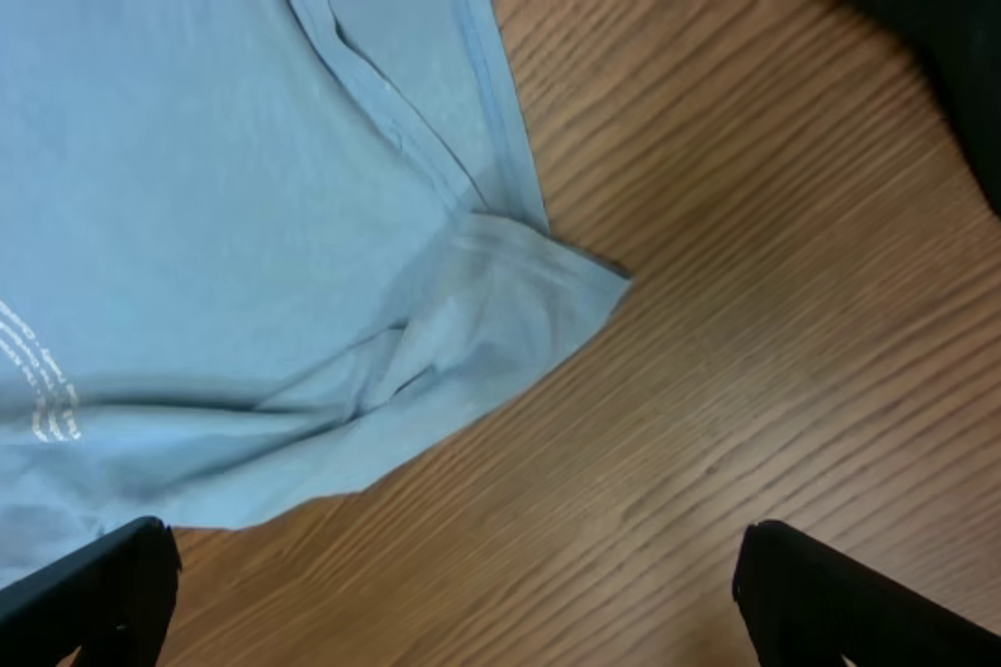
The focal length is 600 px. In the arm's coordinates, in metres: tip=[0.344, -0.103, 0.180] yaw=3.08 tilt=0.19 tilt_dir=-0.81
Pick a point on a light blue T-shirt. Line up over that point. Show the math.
Light blue T-shirt: pixel (225, 280)
Spot straight below the gripper: (517, 288)
Error right in the image ~ -0.143 m
Error up in the image ~ -0.002 m
Image right, in the arm's axes = (cos(yaw), sin(yaw)) = (cos(3.08), sin(3.08)) = (-0.998, 0.062)
Image up, in the arm's axes = (-sin(yaw), cos(yaw)) = (-0.062, -0.998)
Move = error right * image right + error up * image up = -0.143 * (-0.998, 0.062) + (-0.002) * (-0.062, -0.998) = (0.143, -0.007) m
Goal = tip + move = (0.344, -0.103) + (0.143, -0.007) = (0.487, -0.110) m
Distance to move = sqrt(0.143**2 + (-0.007)**2) = 0.143 m
Lined up before the move (within 0.02 m)? 0.143 >= 0.02, so no
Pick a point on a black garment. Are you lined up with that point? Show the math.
Black garment: pixel (983, 39)
Spot straight below the gripper: (517, 288)
Error right in the image ~ 0.154 m
Error up in the image ~ 0.096 m
Image right, in the arm's axes = (cos(yaw), sin(yaw)) = (cos(3.08), sin(3.08)) = (-0.998, 0.062)
Image up, in the arm's axes = (-sin(yaw), cos(yaw)) = (-0.062, -0.998)
Move = error right * image right + error up * image up = 0.154 * (-0.998, 0.062) + 0.096 * (-0.062, -0.998) = (-0.160, -0.086) m
Goal = tip + move = (0.344, -0.103) + (-0.160, -0.086) = (0.184, -0.189) m
Distance to move = sqrt((-0.160)**2 + (-0.086)**2) = 0.182 m
Lined up (within 0.02 m)? 0.182 >= 0.02, so no
